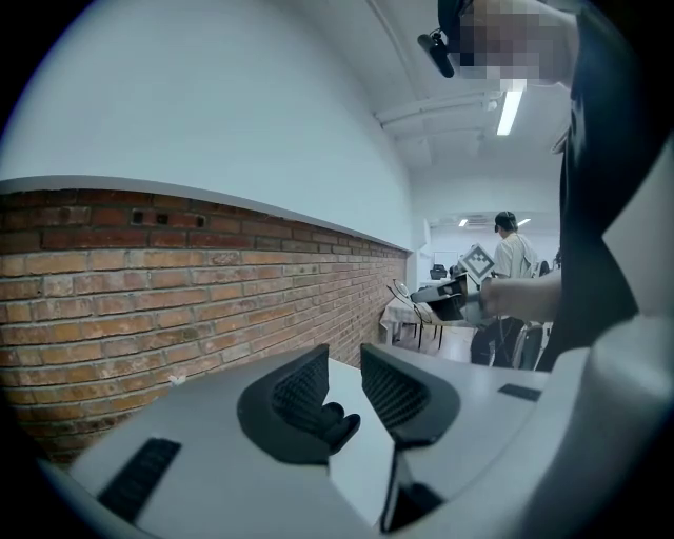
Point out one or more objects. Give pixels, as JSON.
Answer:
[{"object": "case", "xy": [340, 421]}]

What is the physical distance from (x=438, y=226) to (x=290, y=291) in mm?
6702

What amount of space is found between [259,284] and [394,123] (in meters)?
2.208

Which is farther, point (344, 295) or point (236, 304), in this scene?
point (344, 295)

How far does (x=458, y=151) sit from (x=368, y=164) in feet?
8.541

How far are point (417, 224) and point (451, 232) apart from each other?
12.980 ft

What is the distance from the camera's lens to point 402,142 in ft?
6.733

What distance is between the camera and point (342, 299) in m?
1.077

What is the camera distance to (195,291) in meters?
0.397

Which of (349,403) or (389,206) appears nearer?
(349,403)

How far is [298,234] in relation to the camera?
0.754 meters

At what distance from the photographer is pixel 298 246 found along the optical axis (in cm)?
75.9

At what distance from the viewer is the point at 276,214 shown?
1.885 ft

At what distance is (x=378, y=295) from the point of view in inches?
64.70

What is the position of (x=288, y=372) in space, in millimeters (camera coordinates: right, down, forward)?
(-26, 55, 72)

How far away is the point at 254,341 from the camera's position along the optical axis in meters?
0.557

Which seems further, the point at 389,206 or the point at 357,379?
the point at 389,206

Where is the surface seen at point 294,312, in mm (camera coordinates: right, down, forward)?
(-211, 215, 734)
